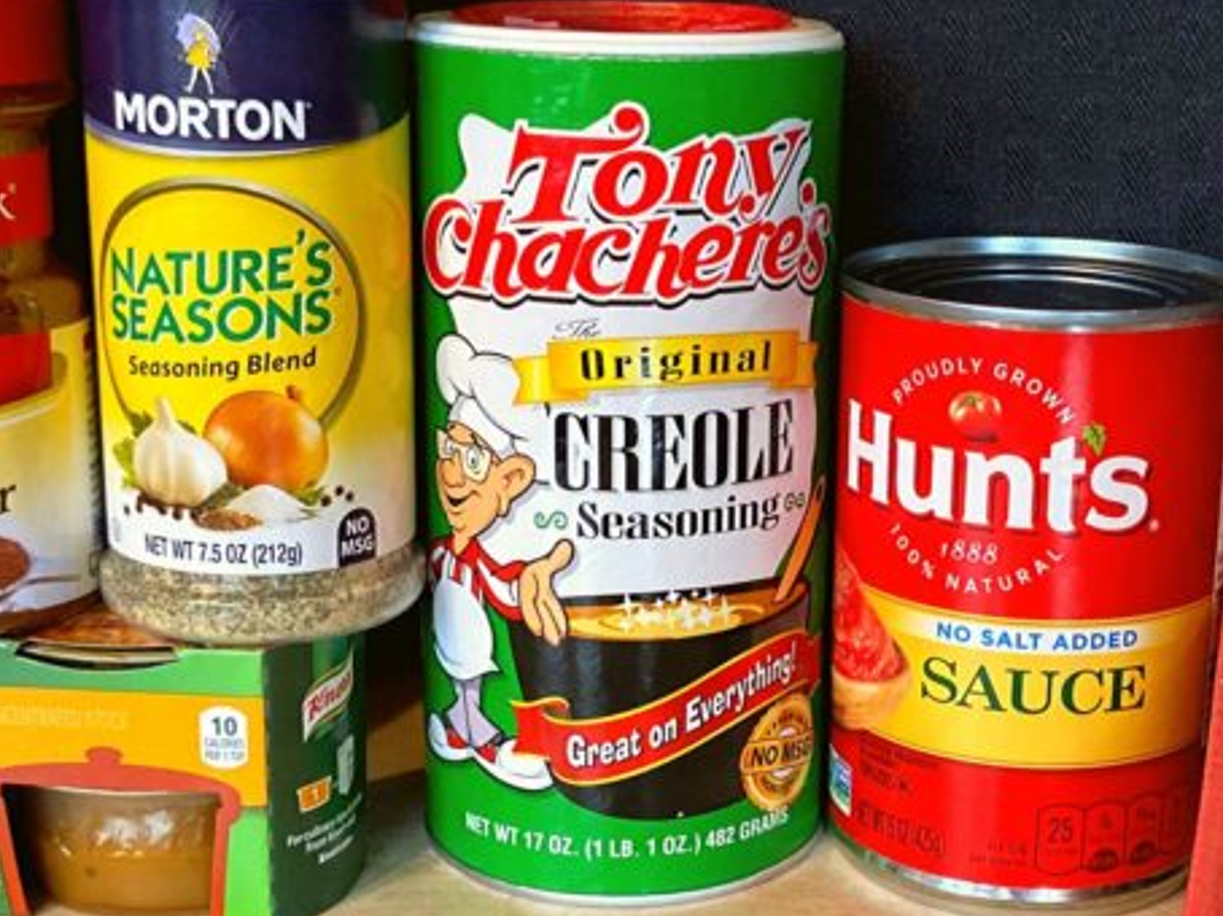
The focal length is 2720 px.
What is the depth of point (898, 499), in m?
0.493
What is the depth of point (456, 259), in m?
0.483
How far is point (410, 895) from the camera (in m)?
0.505
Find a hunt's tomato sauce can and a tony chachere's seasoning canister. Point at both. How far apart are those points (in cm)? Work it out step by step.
Hunt's tomato sauce can: at (1030, 564), depth ~ 48.4 cm
Tony chachere's seasoning canister: at (626, 440), depth ~ 48.1 cm
Difference across the image ~ 7.6 cm
Depth difference = 48.4 - 48.1 = 0.3 cm
Distance = sqrt(difference across the image**2 + depth difference**2) = sqrt(7.6**2 + 0.3**2) = 7.6 cm
